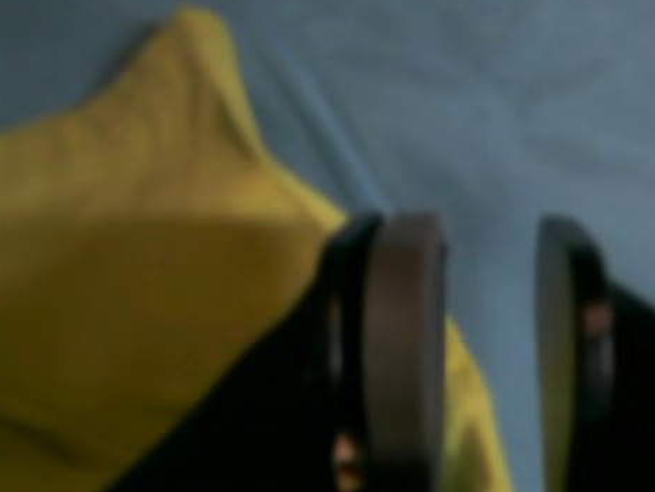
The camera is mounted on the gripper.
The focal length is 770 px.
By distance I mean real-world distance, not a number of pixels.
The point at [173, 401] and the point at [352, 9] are 11.1 cm apart.
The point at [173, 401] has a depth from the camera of 19.3 cm.
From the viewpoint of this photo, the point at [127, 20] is 22.9 cm away.
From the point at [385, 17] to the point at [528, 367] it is 10.0 cm.
